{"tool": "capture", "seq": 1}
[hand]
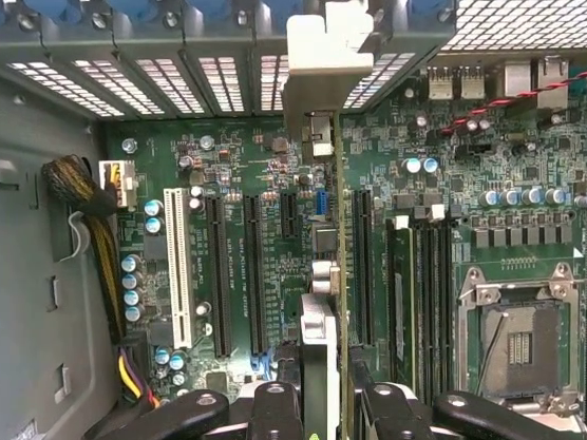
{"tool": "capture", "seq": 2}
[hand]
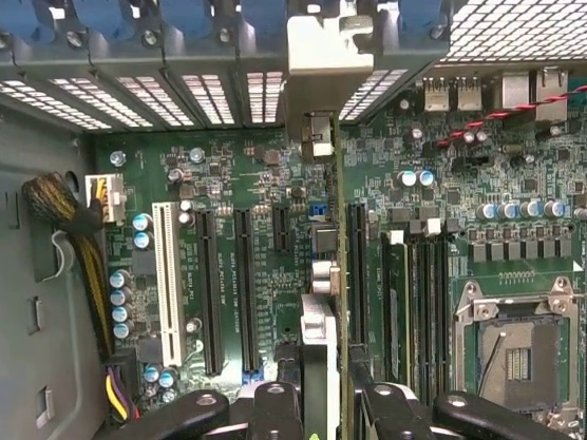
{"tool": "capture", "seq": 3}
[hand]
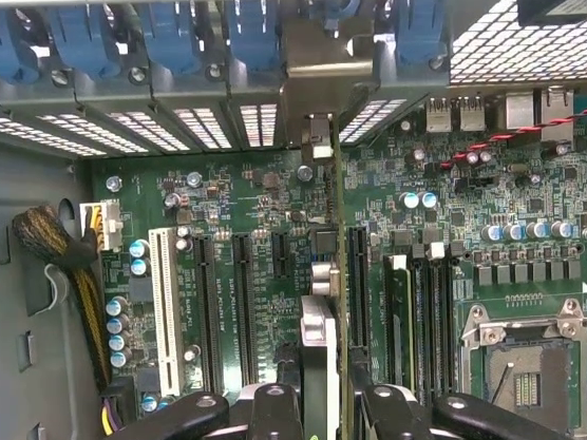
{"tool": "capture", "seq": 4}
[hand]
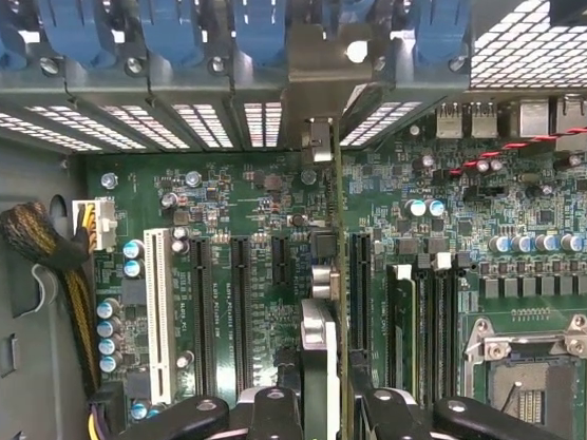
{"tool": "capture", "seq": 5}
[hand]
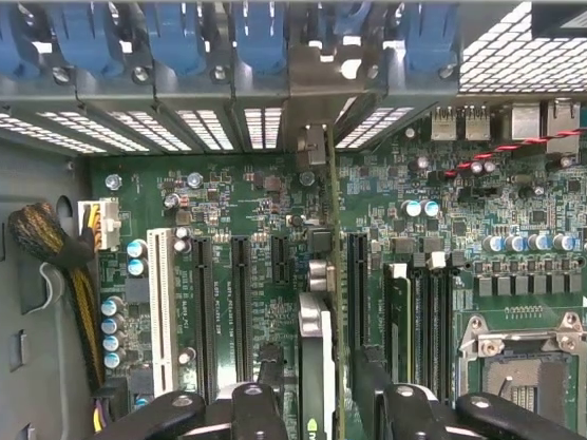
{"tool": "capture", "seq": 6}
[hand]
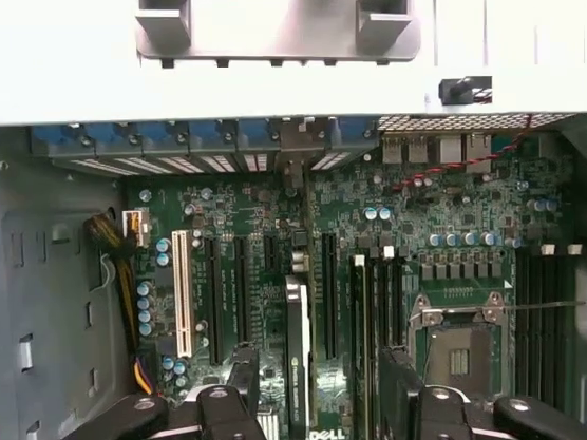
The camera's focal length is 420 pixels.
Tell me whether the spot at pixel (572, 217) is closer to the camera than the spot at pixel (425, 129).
no
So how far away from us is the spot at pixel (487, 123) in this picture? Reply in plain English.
The range from the camera to the spot at pixel (487, 123) is 9.7in.
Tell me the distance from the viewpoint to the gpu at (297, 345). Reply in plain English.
Looking through the camera, the gpu at (297, 345) is about 8.9in away.
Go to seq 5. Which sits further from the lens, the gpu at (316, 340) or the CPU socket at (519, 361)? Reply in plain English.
Between the CPU socket at (519, 361) and the gpu at (316, 340), the object deeper in the scene is the CPU socket.
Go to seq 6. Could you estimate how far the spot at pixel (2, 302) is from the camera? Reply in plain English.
The z-distance from the camera to the spot at pixel (2, 302) is 6.1in.
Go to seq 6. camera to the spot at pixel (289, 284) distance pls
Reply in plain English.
The spot at pixel (289, 284) sits 9.2in from the camera.
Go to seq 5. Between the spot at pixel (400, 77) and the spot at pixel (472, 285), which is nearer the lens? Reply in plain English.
Comparing the spot at pixel (472, 285) with the spot at pixel (400, 77), the nearer to the camera is the spot at pixel (400, 77).
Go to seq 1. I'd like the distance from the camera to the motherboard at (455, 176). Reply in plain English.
Judging by eye, the motherboard at (455, 176) is 9.4in from the camera.
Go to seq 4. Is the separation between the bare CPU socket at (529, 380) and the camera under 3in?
no
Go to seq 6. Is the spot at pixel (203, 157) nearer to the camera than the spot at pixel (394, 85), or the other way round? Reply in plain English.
Of the spot at pixel (394, 85) and the spot at pixel (203, 157), the shallower in depth is the spot at pixel (394, 85).
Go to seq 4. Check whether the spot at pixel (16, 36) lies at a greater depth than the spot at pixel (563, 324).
no
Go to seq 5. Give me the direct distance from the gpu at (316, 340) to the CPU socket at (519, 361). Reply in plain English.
Measured in 3D, the distance from the gpu at (316, 340) to the CPU socket at (519, 361) is 5.3in.
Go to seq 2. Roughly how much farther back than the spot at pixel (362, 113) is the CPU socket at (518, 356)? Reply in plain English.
Measured from the camera, the CPU socket at (518, 356) sits behind the spot at pixel (362, 113) by 1.4in.
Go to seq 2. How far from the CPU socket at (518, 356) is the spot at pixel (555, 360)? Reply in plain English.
The segment joining the spot at pixel (555, 360) and the CPU socket at (518, 356) has a length of 0.9in.
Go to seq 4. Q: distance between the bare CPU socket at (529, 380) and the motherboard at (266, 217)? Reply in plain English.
distance from the bare CPU socket at (529, 380) to the motherboard at (266, 217) is roughly 6.6in
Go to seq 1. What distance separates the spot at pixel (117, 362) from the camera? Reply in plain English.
The depth of the spot at pixel (117, 362) is 8.1in.
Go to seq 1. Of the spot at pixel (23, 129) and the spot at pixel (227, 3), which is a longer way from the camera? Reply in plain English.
Comparing how far the spot at pixel (23, 129) and the spot at pixel (227, 3) are from the camera, the farther is the spot at pixel (23, 129).
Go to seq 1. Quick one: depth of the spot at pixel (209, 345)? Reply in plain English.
The range from the camera to the spot at pixel (209, 345) is 9.2in.
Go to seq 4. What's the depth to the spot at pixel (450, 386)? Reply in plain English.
The camera is separated from the spot at pixel (450, 386) by 8.6in.
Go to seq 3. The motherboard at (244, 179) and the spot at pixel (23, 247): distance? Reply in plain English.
Taking depth into account, the motherboard at (244, 179) and the spot at pixel (23, 247) are 4.1in apart.
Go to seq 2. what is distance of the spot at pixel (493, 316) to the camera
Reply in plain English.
The camera is separated from the spot at pixel (493, 316) by 9.3in.
